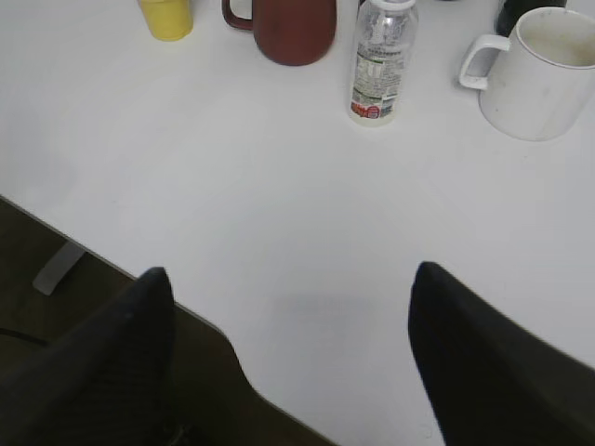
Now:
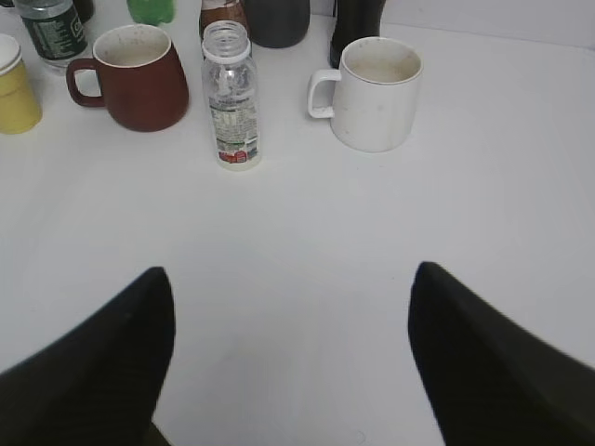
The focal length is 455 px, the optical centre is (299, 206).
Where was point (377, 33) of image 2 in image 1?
[563, 5]
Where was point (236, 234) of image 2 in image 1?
[348, 191]
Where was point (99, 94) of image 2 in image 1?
[248, 16]
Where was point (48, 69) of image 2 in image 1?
out of view
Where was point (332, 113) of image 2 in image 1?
[485, 85]
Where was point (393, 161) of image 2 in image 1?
[541, 155]
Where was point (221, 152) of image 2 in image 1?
[354, 103]
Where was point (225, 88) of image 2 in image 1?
[378, 36]
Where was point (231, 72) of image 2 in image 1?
[389, 20]
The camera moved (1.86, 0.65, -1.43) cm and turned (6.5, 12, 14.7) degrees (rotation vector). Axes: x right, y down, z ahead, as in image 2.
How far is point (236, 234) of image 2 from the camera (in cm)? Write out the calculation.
In image 1: (348, 191)
Lens distortion: small
With the camera's turn undone = (348, 191) rotated by (-6.5, -12, -14.7) degrees = (255, 243)
Disparity in x = 255 − 236 = 19 px
Pixels from centre = 255 − 299 = -44 px
Depth = (focal length × move right − pixels from centre × move ahead) ÷ disparity = (455 × 1.86 − (-44) × (-1.43)) ÷ 19 = (846.3 − 62.92) ÷ 19 = 783.38 ÷ 19 = 41.2 cm
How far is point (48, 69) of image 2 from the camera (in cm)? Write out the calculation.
In image 1: out of view, so can't triangulate
Estimated depth ≈ 55.4 cm
